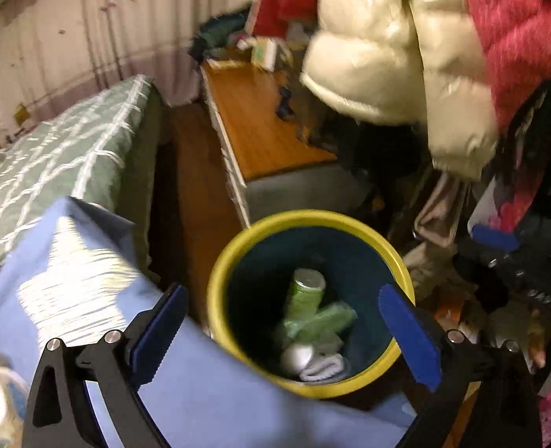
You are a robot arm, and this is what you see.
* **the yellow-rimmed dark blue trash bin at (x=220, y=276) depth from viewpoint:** 26.8 centimetres
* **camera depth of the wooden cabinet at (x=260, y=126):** 75.9 centimetres
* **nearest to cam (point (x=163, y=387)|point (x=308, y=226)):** Point (x=163, y=387)
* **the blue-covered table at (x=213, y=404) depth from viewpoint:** 14.2 centimetres
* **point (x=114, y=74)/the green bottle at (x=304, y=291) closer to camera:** The green bottle at (x=304, y=291)
